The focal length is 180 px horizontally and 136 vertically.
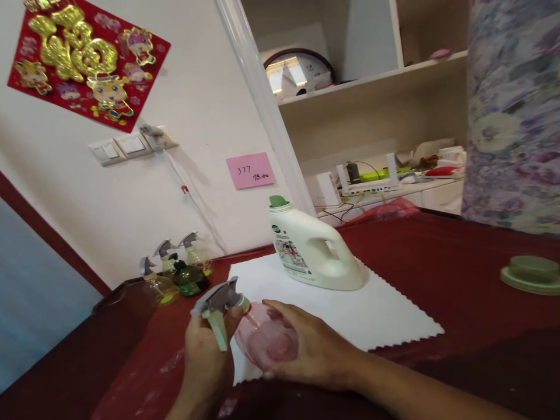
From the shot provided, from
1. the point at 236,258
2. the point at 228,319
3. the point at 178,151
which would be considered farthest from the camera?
the point at 236,258

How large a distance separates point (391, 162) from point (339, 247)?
0.558 meters

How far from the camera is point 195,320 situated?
22.9 centimetres

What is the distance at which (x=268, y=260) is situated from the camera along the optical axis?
60.2 centimetres

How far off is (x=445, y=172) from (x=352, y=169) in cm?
34.3

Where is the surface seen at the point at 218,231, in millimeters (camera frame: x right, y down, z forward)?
(-230, 106, 658)

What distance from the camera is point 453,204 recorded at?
0.843m

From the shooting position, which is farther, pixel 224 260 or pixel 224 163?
pixel 224 260

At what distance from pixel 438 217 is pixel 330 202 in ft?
1.120

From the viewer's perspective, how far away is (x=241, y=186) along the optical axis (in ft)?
2.028

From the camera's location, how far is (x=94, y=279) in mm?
675

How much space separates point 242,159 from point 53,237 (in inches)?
30.91

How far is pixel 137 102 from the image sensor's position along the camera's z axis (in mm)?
485

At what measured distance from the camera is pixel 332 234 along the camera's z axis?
14.94 inches

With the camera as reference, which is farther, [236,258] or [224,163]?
[236,258]

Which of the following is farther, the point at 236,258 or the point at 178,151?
the point at 236,258

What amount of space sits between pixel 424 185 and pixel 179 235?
3.164ft

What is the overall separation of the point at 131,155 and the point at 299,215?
1.891ft

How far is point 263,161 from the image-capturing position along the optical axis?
60.3 centimetres

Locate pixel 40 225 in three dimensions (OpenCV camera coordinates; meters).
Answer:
(-0.867, 0.076, 0.575)

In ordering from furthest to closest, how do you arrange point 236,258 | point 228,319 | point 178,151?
1. point 236,258
2. point 178,151
3. point 228,319

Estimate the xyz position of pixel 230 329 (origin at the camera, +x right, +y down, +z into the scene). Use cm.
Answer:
(-6.3, 19.5, 22.3)

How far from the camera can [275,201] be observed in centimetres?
41.0
